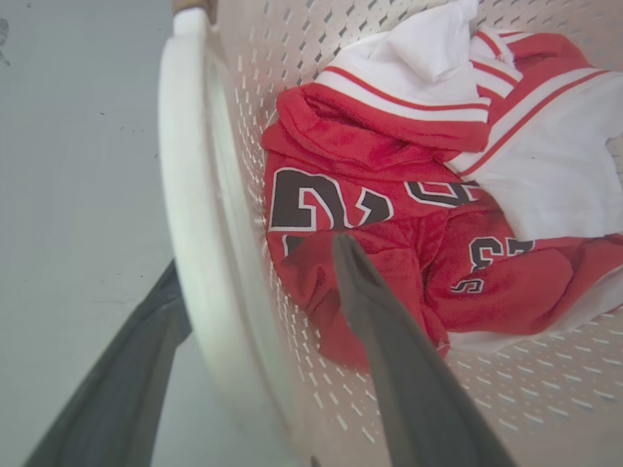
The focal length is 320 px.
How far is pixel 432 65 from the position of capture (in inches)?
7.44

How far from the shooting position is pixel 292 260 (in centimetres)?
19.7

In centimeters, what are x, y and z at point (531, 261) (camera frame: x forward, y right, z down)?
(20.3, 13.2, 1.7)

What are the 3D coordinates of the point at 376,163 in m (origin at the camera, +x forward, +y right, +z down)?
(0.201, 0.040, -0.044)

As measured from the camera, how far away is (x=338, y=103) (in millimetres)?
193

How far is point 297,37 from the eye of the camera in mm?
168

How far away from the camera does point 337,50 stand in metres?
0.195

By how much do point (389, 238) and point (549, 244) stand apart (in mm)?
95

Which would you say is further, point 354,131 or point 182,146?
point 354,131

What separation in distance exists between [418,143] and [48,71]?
280 millimetres

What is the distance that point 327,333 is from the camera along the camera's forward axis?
195 mm

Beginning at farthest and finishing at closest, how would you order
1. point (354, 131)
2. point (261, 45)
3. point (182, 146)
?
1. point (354, 131)
2. point (261, 45)
3. point (182, 146)

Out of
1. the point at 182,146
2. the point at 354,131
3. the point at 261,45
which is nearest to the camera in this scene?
the point at 182,146

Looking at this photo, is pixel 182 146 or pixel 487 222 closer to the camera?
pixel 182 146

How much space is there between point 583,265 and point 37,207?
38.6 cm

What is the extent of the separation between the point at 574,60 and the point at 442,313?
0.183m

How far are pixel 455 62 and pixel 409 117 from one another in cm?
4.2

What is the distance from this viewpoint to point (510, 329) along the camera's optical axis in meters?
0.207

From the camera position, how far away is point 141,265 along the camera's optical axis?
23.2 centimetres

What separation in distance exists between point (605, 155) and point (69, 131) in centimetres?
37.7

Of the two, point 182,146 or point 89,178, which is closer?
point 182,146

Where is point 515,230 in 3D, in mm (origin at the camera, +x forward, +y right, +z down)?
(204, 123, -2)

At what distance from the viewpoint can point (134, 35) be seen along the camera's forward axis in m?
0.225
